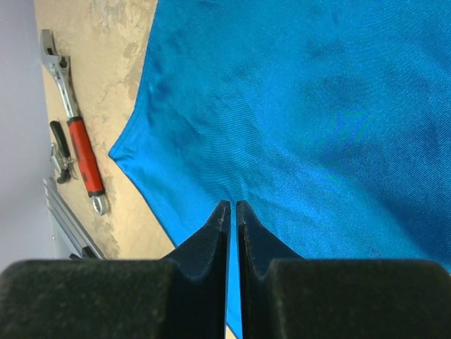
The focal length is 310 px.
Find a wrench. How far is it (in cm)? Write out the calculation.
Location: (57, 63)
Endpoints: (45, 29), (107, 210)
Size in the image = sqrt((107 - 45)**2 + (210 - 29)**2) = 191 px
Physical size ~ 25.4 cm
Depth = focal length * physical size / size in the image = 310 * 25.4 / 191 = 41.2 cm
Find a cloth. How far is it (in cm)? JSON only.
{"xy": [330, 109], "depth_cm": 15.6}
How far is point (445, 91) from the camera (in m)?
0.12
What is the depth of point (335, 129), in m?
0.16
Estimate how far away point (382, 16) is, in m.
0.13
